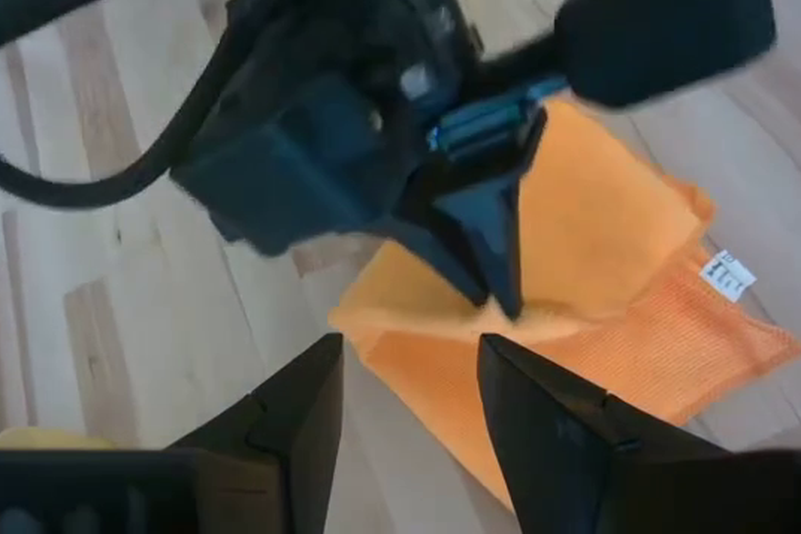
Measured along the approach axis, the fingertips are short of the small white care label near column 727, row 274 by 15 centimeters.
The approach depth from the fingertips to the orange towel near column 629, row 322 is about 14 centimeters.
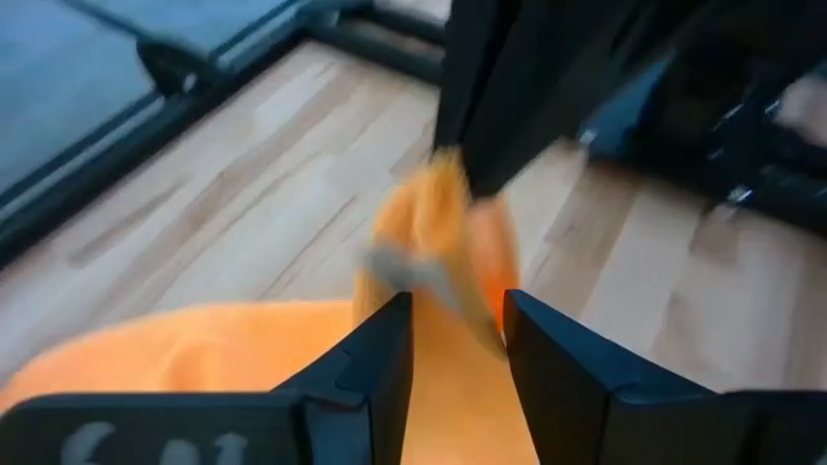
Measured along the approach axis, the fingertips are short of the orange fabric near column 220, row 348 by 11 centimeters.
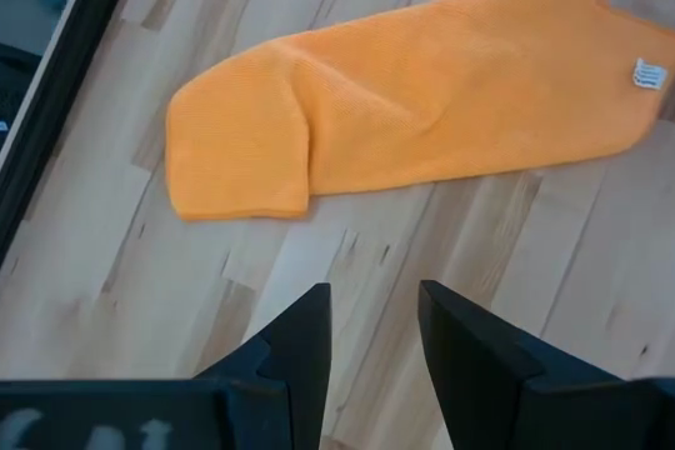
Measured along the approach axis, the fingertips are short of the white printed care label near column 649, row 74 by 25 centimeters.
